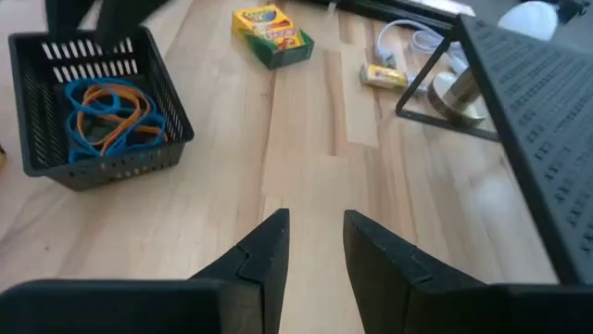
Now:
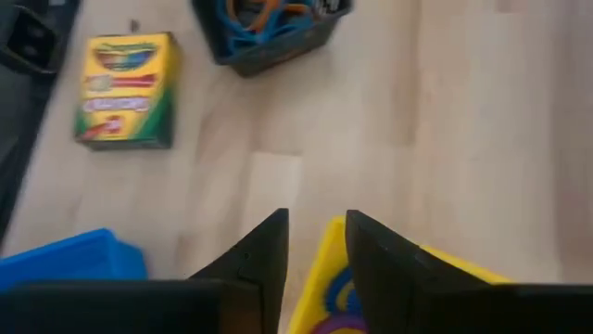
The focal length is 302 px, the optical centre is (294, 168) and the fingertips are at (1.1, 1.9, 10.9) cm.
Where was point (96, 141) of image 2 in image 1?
out of view
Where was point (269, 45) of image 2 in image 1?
[109, 159]
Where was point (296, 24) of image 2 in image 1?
[149, 144]
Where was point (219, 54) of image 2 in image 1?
[31, 165]
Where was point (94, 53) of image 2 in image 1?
out of view
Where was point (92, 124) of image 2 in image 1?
out of view
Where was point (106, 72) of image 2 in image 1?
out of view
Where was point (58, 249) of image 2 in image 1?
out of view
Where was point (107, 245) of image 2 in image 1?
out of view
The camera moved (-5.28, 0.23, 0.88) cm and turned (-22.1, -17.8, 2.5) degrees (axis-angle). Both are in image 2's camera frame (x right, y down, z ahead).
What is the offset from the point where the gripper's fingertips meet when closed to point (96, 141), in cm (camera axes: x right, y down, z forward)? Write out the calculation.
Same point in image 1: out of view, so can't triangulate
Depth by eye ≈ 24.1 cm
Right of the camera = (x − centre x) × depth / focal length = (96 − 294) × 24.1 / 302 = -15.8 cm
Down from the camera = (y − centre y) × depth / focal length = (141 − 168) × 24.1 / 302 = -2.2 cm
Offset = (right, down, depth) − fingertips = (-15.8, -2.2, 24.1) − (1.1, 1.9, 10.9) = (-16.9, -4.1, 13.2) cm
Between the fingers? no
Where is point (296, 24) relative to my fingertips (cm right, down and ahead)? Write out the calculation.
Same point in image 1: (149, 144)
Lens distortion: small
Without the rotation = (149, 144) rotated by (22.1, 17.8, -2.5) degrees = (241, 29)
Shift in x = 241 − 296 = -55 px
Pixels from centre = 241 − 294 = -53 px
Depth = (focal length × move right − pixels from centre × move ahead) / shift = (302 × (-5.28) − (-53) × 0.88) / (-55) = (-1594.56 − (-46.64)) / (-55) = -1547.92 / (-55) = 28.1 cm
Right of the camera = (x − centre x) × depth / focal length = (296 − 294) × 28.1 / 302 = 0.2 cm
Down from the camera = (y − centre y) × depth / focal length = (24 − 168) × 28.1 / 302 = -13.4 cm
Offset = (right, down, depth) − fingertips = (0.2, -13.4, 28.1) − (1.1, 1.9, 10.9) = (-0.9, -15.3, 17.2) cm
Between the fingers? no
